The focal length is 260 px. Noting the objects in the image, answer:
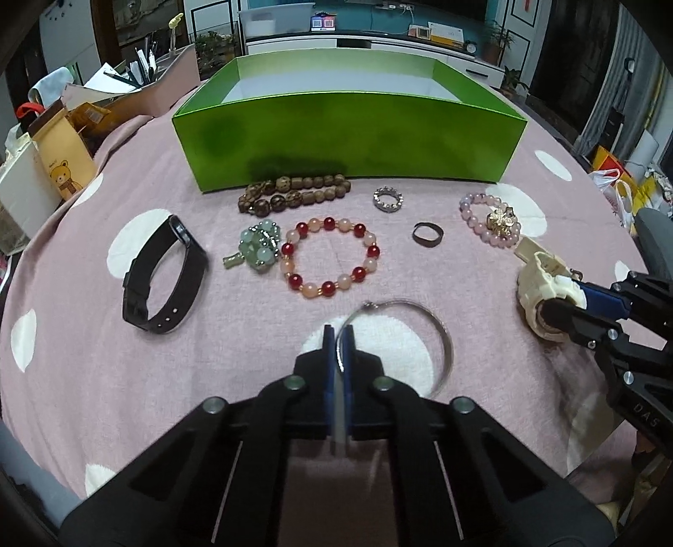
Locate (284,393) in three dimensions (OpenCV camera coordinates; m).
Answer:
(-0.017, 0.040, 0.074)

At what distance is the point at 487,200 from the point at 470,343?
129mm

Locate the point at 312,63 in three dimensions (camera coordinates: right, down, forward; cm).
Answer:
(-3.1, -26.5, 26.0)

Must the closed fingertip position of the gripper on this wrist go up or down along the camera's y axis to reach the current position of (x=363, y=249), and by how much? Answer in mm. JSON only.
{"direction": "up", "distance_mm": 45}

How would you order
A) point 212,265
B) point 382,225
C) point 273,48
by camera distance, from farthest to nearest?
point 273,48 → point 382,225 → point 212,265

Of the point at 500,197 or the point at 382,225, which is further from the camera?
the point at 500,197

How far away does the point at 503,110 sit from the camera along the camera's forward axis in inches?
6.69

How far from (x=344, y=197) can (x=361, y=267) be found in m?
0.066

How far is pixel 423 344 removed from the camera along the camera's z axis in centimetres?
12.8

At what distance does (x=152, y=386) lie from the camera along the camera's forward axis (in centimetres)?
10.7

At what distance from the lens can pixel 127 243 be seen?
6.33 inches

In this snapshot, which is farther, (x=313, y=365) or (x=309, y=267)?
(x=309, y=267)

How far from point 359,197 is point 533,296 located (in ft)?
0.459

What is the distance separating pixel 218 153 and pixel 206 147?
11mm

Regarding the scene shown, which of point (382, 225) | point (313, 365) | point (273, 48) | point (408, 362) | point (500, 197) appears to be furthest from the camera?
point (273, 48)

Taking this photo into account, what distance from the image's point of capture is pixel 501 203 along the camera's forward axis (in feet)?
0.618

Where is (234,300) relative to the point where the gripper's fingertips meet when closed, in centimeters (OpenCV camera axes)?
(-5.8, -1.5, 0.9)

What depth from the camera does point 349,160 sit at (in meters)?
0.183

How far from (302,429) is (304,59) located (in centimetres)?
36.9

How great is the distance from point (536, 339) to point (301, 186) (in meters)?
0.200

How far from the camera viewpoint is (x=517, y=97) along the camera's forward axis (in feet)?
5.755

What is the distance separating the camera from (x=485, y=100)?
19.1 centimetres

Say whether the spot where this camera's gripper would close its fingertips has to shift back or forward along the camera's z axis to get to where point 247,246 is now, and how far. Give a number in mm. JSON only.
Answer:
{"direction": "forward", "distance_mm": 21}

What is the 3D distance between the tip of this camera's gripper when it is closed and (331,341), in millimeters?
21

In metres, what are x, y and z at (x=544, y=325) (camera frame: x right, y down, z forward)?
(0.129, 0.037, 0.118)

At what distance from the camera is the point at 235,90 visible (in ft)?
0.830

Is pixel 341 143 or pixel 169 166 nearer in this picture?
pixel 341 143
